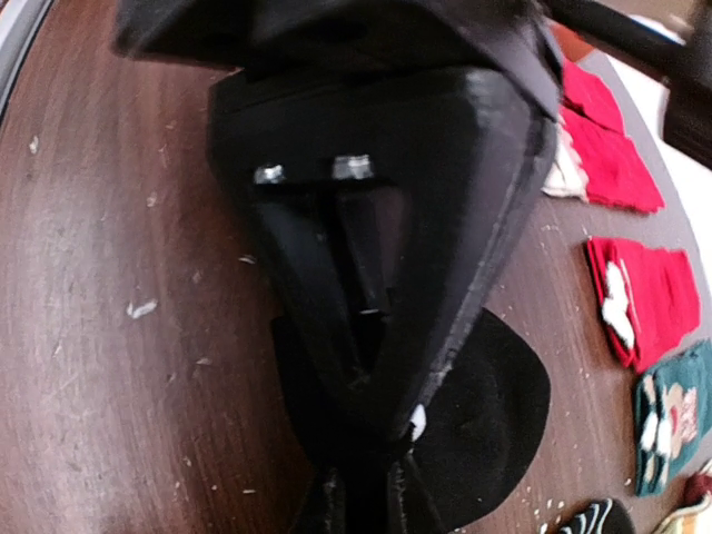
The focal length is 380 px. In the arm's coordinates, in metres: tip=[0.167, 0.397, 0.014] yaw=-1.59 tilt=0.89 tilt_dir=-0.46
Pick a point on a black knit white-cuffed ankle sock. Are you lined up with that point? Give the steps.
Black knit white-cuffed ankle sock: at (606, 516)
Spot straight below the gripper: (353, 462)
Gap right in the picture: about 0.136 m
Gap up in the picture: about -0.054 m
Picture right, in the arm's axes = (cos(yaw), sin(yaw)) = (cos(-1.59), sin(-1.59)) = (-0.019, -1.000)
Picture up, in the arm's axes = (-sin(yaw), cos(yaw)) = (1.000, -0.019)
Move = gap right * picture right + gap up * picture up = 0.136 * (-0.019, -1.000) + (-0.054) * (1.000, -0.019) = (-0.057, -0.135) m
Target = tip + move = (0.167, 0.397) + (-0.057, -0.135) = (0.110, 0.262) m
Length of the move = sqrt((-0.057)^2 + (-0.135)^2) = 0.147 m
Lined up (within 0.02 m)? 0.147 >= 0.02, so no
